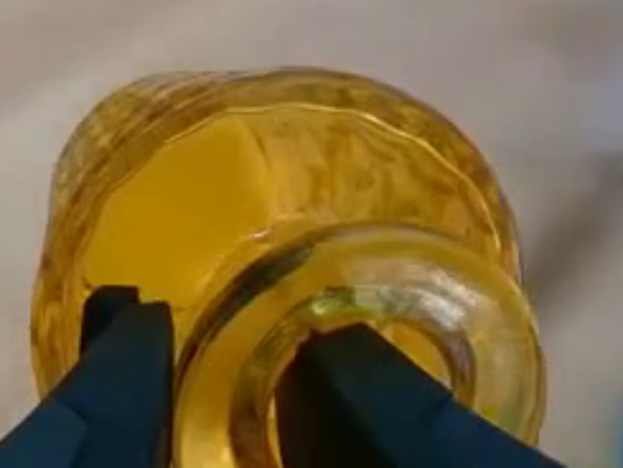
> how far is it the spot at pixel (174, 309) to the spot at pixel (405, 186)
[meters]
Somewhere around 0.04 m.
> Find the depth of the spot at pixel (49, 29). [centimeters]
Somewhere near 36 cm.
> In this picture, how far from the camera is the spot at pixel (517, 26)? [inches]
I'd estimate 22 in.
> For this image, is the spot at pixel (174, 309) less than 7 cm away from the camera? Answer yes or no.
No.
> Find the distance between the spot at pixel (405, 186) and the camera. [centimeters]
The spot at pixel (405, 186) sits about 12 cm away.
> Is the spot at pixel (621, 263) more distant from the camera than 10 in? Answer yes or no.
Yes.
